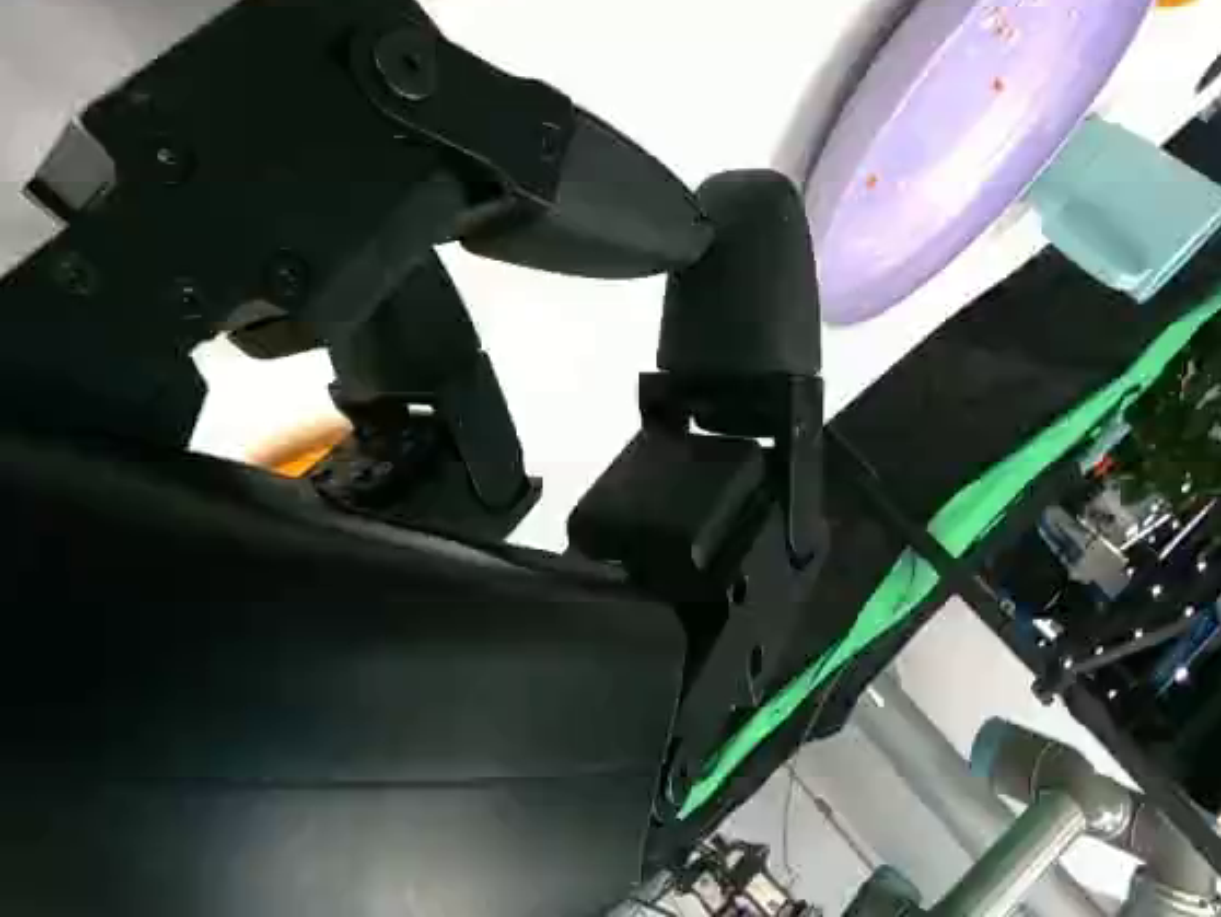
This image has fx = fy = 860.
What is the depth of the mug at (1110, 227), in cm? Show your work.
True span ≈ 7.9 cm
Edge pixels: (1080, 268), (1165, 154)
Span in the image = √((1165 - 1080)² + (268 - 154)²) = 142 px
Distance = focal length × true span / span in the image = 860 × 7.9 / 142 = 47.8 cm
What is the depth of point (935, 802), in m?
1.629
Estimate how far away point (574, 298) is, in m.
0.266
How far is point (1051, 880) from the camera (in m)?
1.566
